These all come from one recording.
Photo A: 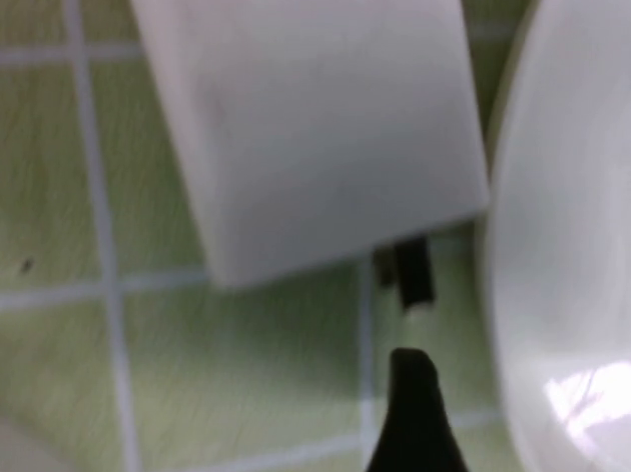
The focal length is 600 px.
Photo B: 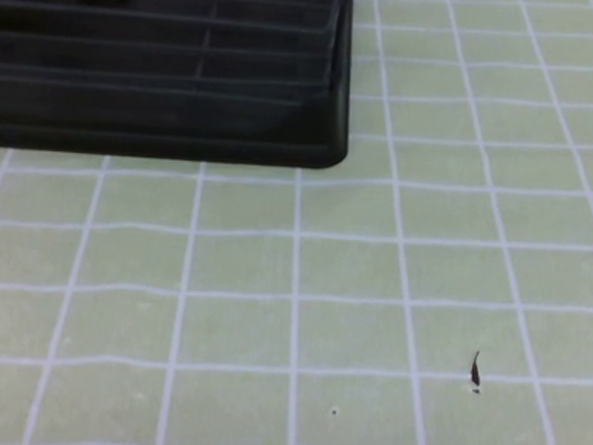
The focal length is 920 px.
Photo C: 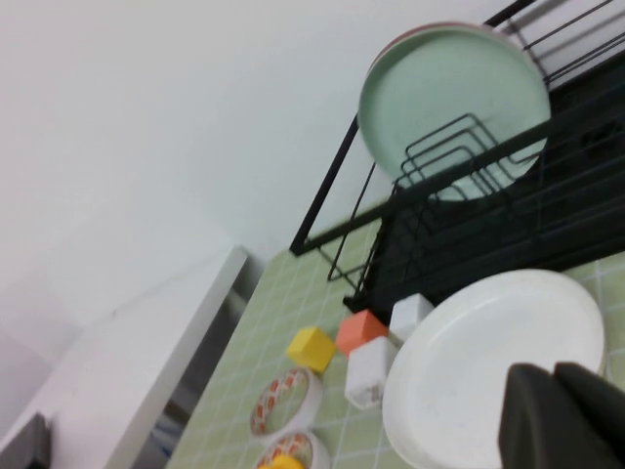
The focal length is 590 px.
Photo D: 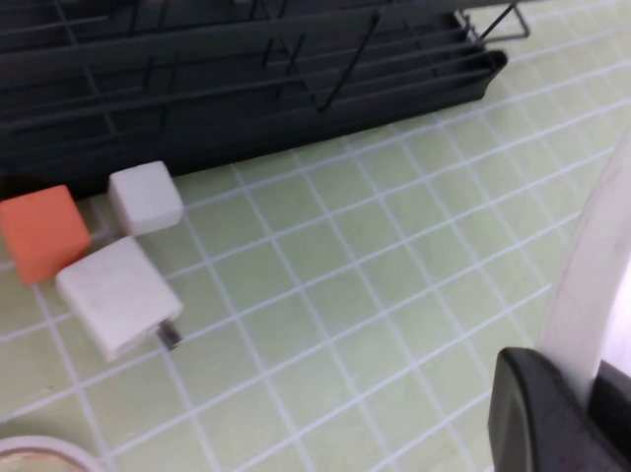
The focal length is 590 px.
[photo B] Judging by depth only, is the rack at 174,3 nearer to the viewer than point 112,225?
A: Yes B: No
B
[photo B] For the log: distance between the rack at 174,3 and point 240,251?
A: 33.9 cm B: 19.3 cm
B
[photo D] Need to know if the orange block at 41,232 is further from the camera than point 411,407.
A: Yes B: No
B
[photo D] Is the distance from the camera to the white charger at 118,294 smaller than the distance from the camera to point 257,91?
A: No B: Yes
B
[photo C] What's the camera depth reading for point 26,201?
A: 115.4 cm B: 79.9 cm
A
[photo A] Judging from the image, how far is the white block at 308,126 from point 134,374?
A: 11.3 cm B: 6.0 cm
B
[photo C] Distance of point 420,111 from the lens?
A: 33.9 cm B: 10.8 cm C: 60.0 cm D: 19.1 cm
C
